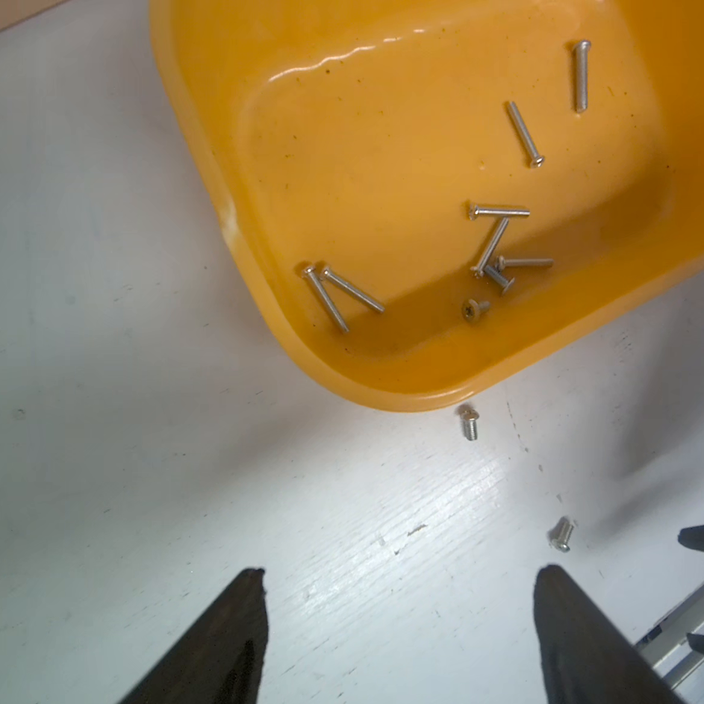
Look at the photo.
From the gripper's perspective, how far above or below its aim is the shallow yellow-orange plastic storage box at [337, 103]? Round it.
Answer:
Up 10 cm.
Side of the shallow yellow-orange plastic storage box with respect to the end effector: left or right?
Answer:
Left.
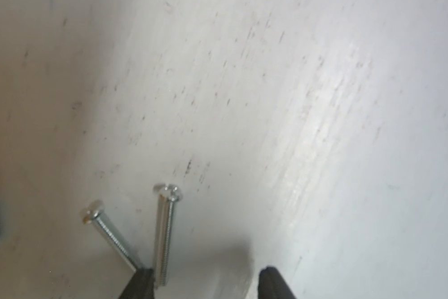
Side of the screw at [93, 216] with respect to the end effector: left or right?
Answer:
Left.
